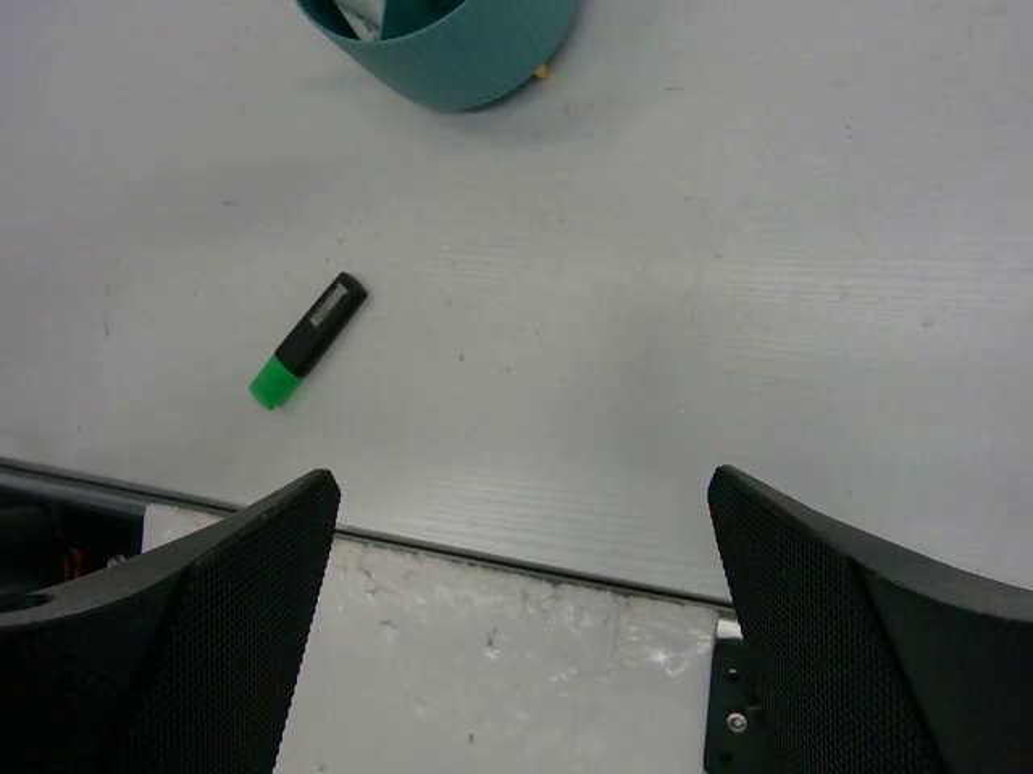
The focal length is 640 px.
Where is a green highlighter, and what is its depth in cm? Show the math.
Location: (325, 321)
Edges: (260, 401), (356, 280)
Size in pixels = sqrt((356 - 260)^2 + (401 - 280)^2) = 154 px
Physical size: about 10.5 cm
Distance from the camera = focal length * physical size / size in pixels = 640 * 10.5 / 154 = 43.6 cm
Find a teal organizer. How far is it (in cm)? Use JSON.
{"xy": [449, 55], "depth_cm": 31.7}
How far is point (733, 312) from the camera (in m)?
0.331
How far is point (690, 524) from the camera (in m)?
0.333
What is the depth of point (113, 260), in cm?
50.3
